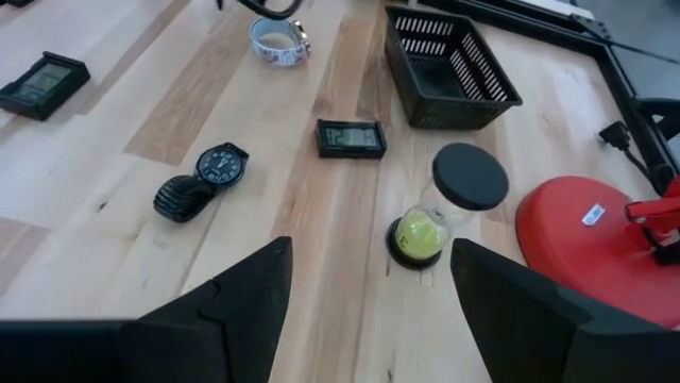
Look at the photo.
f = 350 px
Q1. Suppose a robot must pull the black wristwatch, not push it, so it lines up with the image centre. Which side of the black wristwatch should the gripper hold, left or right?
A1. right

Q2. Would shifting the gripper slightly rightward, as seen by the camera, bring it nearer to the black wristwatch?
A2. no

